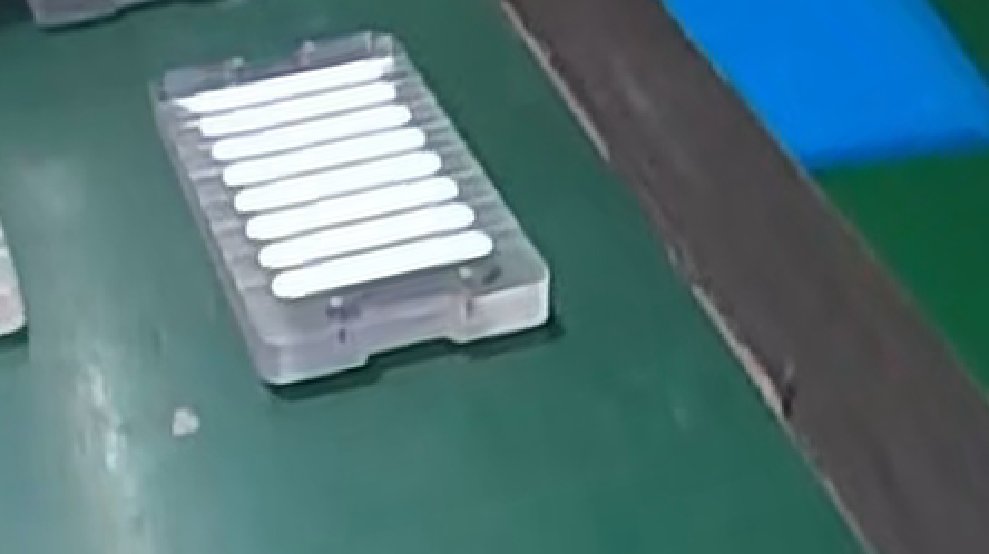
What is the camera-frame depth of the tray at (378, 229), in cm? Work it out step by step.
Edge pixels: (305, 42), (428, 344)
Actual size parallel to the image plane ≈ 7.9 cm
Size in pixels = √((428 - 305)² + (344 - 42)²) = 326 px
Focal length ≈ 1730 px
Depth = focal length × actual size / size in pixels = 1730 × 7.9 / 326 = 41.9 cm
